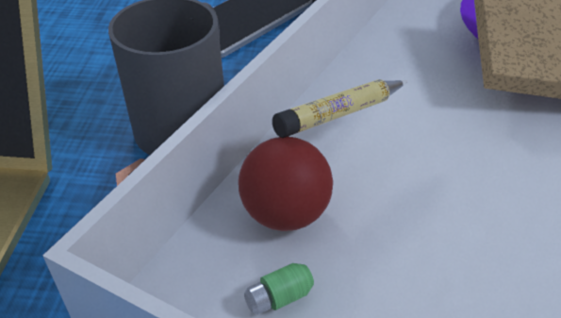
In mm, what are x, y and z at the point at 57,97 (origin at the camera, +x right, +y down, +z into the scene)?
(-199, -55, 590)

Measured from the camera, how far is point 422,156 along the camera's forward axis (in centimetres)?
52.1

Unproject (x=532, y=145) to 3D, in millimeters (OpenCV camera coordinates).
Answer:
(210, -11, 527)

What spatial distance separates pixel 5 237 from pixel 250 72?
207 mm

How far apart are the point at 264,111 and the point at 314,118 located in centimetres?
8.7

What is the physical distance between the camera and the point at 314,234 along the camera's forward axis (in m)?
0.466

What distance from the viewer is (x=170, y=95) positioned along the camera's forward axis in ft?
1.584

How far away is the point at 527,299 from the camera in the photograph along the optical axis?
1.381 feet

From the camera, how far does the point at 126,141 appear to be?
1.794 feet

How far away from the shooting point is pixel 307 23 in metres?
0.540

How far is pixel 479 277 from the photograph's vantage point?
1.425 feet

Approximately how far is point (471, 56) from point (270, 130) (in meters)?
0.222

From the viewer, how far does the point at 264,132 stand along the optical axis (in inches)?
21.32

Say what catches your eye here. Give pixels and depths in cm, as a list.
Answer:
- plug (279, 288): 40.8 cm
- phone (257, 13): 67.1 cm
- ball (285, 183): 42.4 cm
